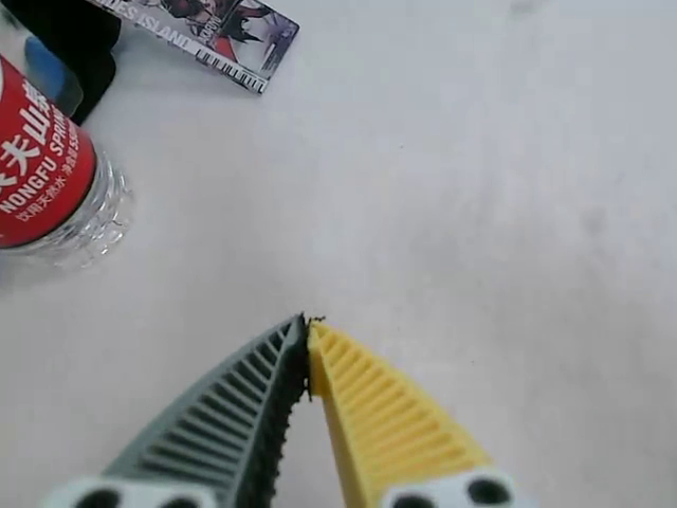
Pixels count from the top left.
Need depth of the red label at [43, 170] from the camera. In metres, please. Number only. 0.221
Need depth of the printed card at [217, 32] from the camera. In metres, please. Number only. 0.300
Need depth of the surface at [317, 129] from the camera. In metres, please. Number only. 0.269
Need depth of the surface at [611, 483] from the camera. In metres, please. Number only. 0.170
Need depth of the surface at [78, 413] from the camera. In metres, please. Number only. 0.234
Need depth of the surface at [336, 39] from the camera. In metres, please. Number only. 0.293
